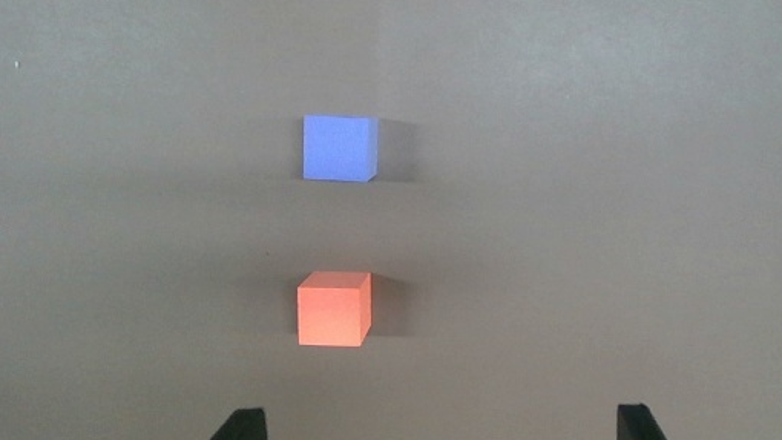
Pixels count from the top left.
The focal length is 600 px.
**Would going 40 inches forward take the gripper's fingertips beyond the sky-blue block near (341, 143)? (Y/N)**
Y

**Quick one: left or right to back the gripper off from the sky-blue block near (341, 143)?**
Right

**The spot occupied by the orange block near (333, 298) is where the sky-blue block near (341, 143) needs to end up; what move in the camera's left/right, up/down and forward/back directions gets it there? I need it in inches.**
Left: 0.5 inches; down: 5.9 inches; forward: 0.9 inches

